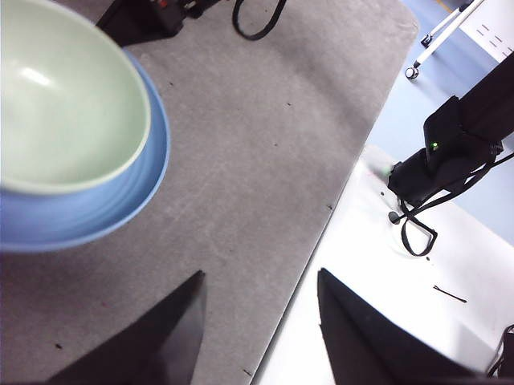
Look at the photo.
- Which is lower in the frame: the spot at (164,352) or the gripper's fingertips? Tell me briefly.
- In the frame, the spot at (164,352) appears lower than the gripper's fingertips.
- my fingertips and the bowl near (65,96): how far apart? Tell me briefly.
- About 9.8 in from the bowl near (65,96).
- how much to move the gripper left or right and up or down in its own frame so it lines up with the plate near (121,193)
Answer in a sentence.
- Move the gripper 4.8 in to the left and 1.5 in down.
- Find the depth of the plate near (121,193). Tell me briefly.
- Around 12.2 in.
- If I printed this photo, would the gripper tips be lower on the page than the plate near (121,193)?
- Yes.
